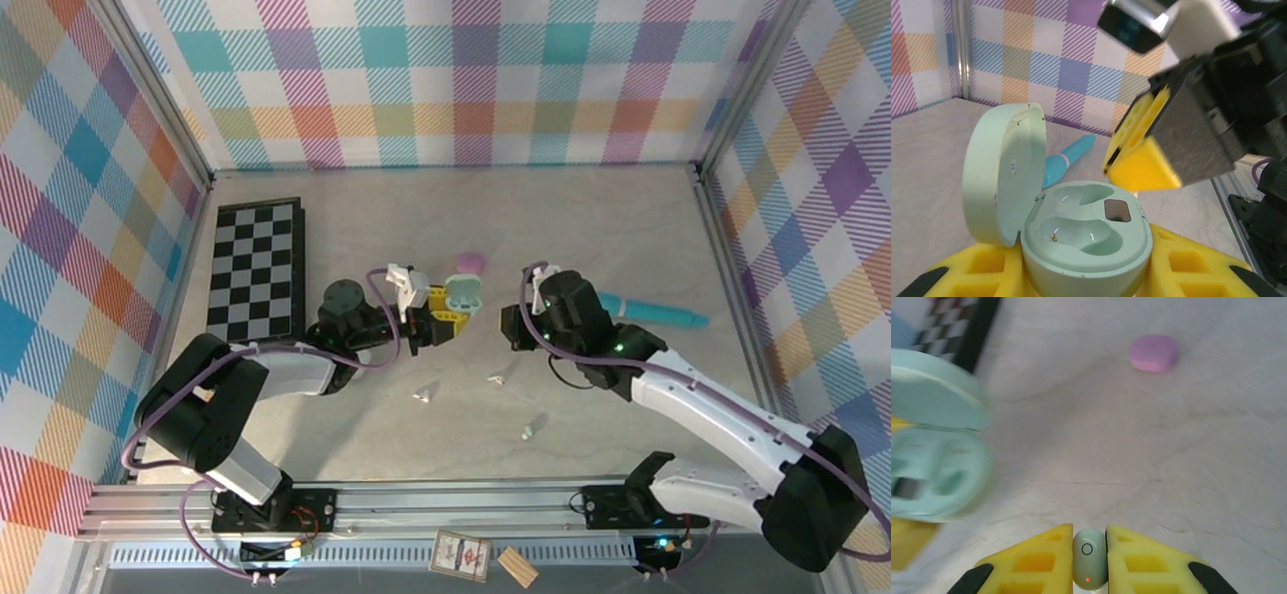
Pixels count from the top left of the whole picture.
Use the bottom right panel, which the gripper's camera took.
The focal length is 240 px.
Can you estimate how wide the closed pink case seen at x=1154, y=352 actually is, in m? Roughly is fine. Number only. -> 0.06
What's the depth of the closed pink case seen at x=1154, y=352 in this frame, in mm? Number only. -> 285
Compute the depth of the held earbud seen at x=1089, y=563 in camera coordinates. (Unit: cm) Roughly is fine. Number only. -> 8
